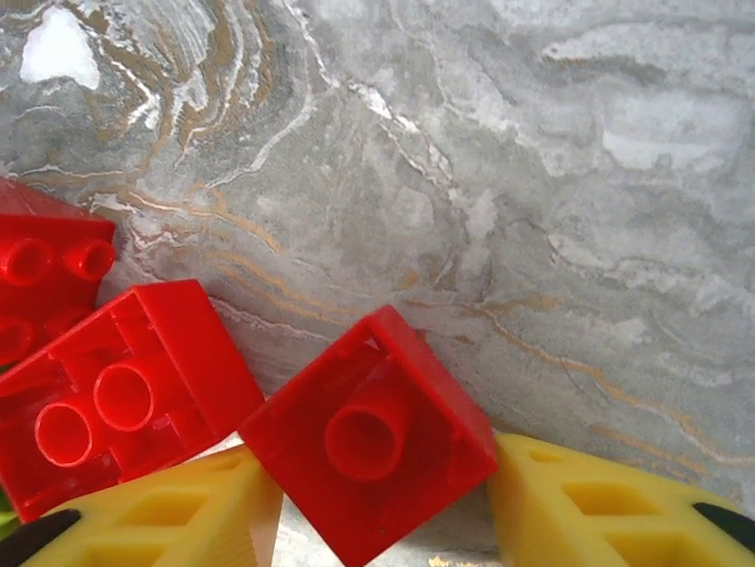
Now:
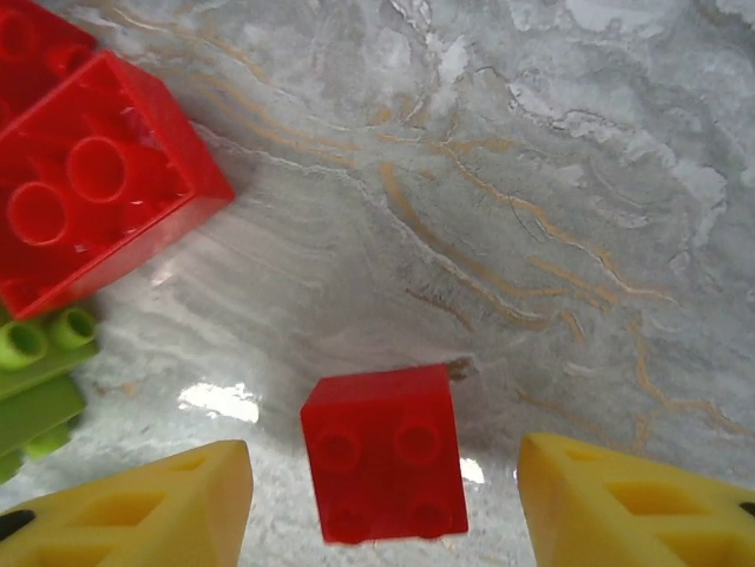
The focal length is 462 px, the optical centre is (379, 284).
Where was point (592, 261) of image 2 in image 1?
[669, 426]
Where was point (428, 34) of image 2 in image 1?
[451, 190]
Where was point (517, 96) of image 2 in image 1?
[558, 247]
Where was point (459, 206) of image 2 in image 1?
[504, 371]
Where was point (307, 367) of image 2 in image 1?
hidden
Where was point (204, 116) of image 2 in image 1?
[223, 291]
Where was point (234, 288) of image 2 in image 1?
hidden
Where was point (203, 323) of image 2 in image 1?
hidden
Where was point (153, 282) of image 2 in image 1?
hidden
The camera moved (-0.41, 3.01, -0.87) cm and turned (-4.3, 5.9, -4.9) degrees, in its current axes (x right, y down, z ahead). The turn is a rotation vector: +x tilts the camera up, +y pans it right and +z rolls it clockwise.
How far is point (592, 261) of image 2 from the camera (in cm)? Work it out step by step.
In image 1: (669, 426)
Lens distortion: small
Corrected for the turn = (669, 426) rotated by (4.3, -5.9, 4.9) degrees = (591, 403)
Shift in y = 403 - 261 = 142 px
Pixels from centre = 403 - 284 = 119 px
Depth = (focal length * move down - pixels from centre * move ahead) / shift = (462 * 3.01 - 119 * (-0.87)) / 142 = (1390.62 - (-103.53)) / 142 = 1494.15 / 142 = 10.5 cm
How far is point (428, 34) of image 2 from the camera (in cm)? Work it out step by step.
In image 1: (451, 190)
Lens distortion: small
Corrected for the turn = (451, 190) rotated by (4.3, -5.9, 4.9) degrees = (413, 159)
Shift in y = 159 - 34 = 125 px
Pixels from centre = 159 - 284 = -125 px
Depth = (focal length * move down - pixels from centre * move ahead) / shift = (462 * 3.01 - (-125) * (-0.87)) / 125 = (1390.62 - 108.75) / 125 = 1281.87 / 125 = 10.3 cm
